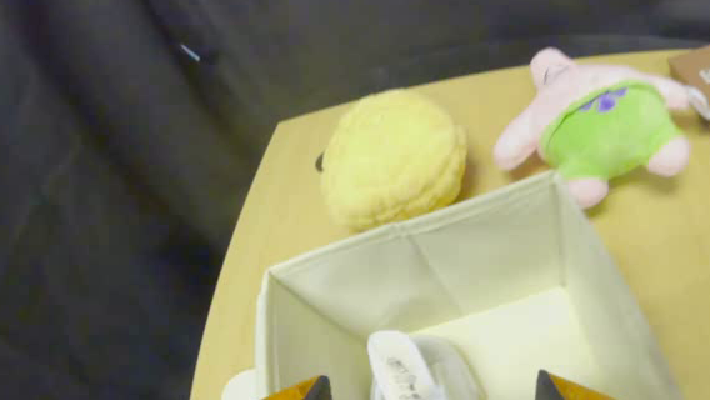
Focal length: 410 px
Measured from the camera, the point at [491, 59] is 28.5 in away.
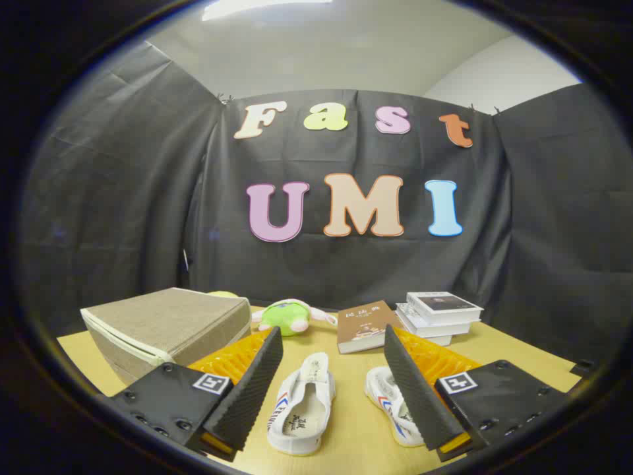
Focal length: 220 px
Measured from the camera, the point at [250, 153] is 41.1 in away.
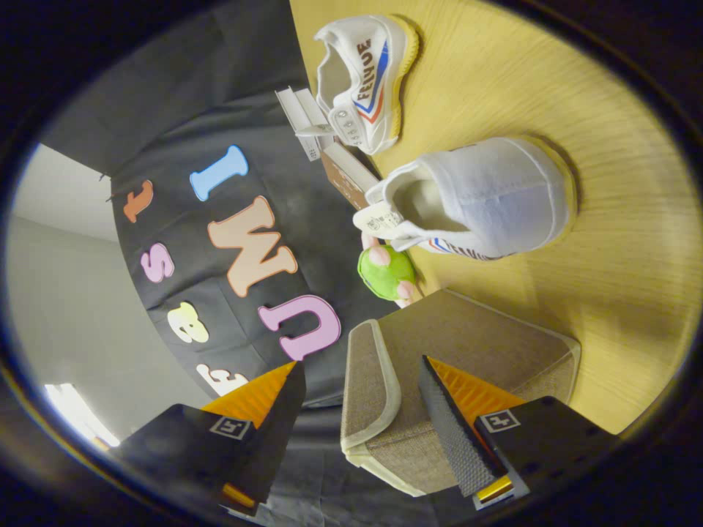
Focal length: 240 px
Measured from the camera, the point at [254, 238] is 36.9 in away.
